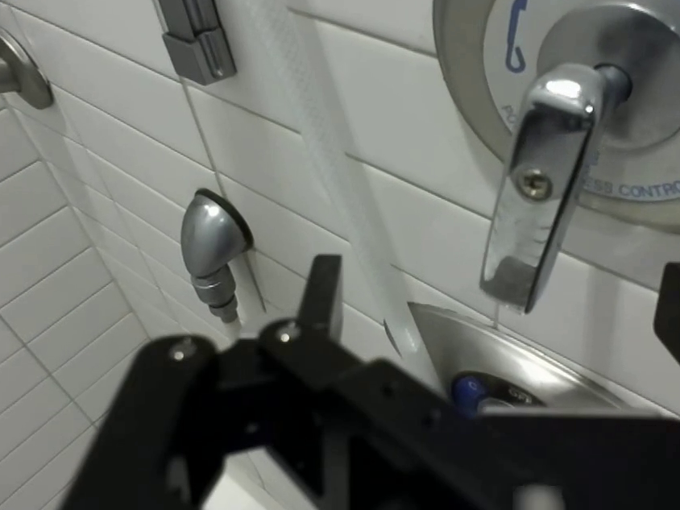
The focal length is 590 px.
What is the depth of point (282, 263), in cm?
45.9
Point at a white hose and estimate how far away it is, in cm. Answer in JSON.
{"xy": [356, 196], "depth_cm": 31.9}
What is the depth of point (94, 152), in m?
0.576
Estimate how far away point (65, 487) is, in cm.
93.2
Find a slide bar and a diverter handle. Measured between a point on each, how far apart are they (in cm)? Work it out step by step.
Slide bar: at (182, 2), depth ≈ 29.1 cm
Diverter handle: at (528, 212), depth ≈ 15.6 cm
Gap in the image plane ≈ 17.6 cm
Depth gap = 29.1 - 15.6 = 13.5 cm
Straight-line distance = √(gap in the image plane² + depth gap²) = √(17.6² + 13.5²) = 22.2 cm
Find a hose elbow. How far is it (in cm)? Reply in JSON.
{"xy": [212, 239], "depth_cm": 45.7}
